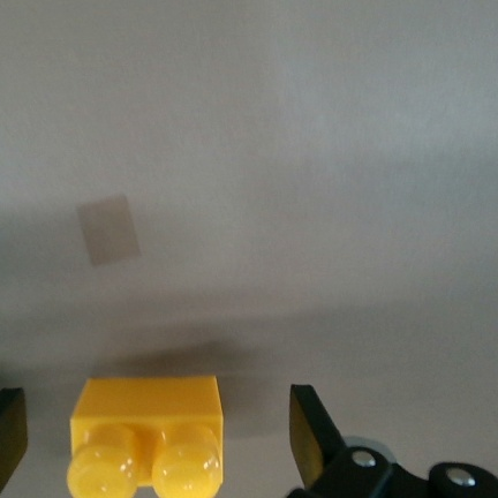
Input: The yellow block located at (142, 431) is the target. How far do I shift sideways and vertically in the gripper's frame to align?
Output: left 0.8 cm; down 2.2 cm
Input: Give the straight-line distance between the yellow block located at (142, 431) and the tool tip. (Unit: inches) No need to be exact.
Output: 1 inch
